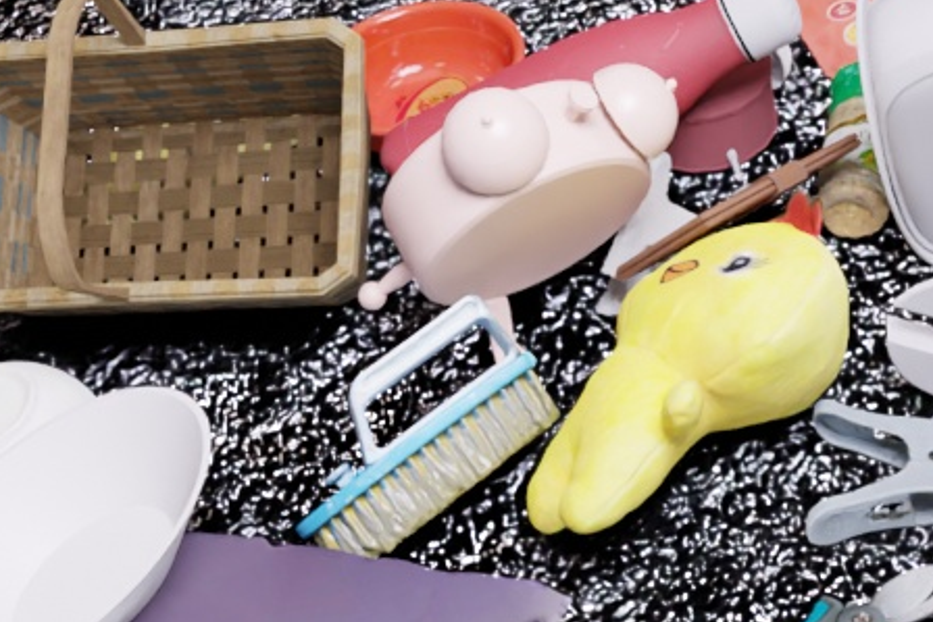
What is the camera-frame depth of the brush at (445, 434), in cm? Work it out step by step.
Edge pixels: (297, 533), (530, 352)
Physical span parallel to the image plane: about 14.0 cm
Span in pixels = sqrt((530 - 297)^2 + (533 - 352)^2) = 295 px
Focal length: about 1910 px
Distance from the camera = focal length * physical span / span in pixels = 1910 * 14.0 / 295 = 90.6 cm
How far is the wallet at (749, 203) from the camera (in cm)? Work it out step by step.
Edge pixels: (612, 282), (858, 134)
Physical span parallel to the image plane: about 14.7 cm
Span in pixels = sqrt((858 - 612)^2 + (282 - 134)^2) = 287 px
Distance from the camera = focal length * physical span / span in pixels = 1910 * 14.7 / 287 = 97.8 cm
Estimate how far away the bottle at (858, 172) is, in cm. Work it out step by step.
Edge pixels: (831, 77), (867, 239)
Physical span parallel to the image plane: about 9.0 cm
Span in pixels = sqrt((867 - 831)^2 + (239 - 77)^2) = 166 px
Distance from the camera = focal length * physical span / span in pixels = 1910 * 9.0 / 166 = 103.6 cm
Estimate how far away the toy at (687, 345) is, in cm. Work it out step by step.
Edge pixels: (526, 486), (848, 293)
Physical span parallel to the image plane: about 17.7 cm
Span in pixels = sqrt((848 - 526)^2 + (486 - 293)^2) = 375 px
Distance from the camera = focal length * physical span / span in pixels = 1910 * 17.7 / 375 = 90.2 cm
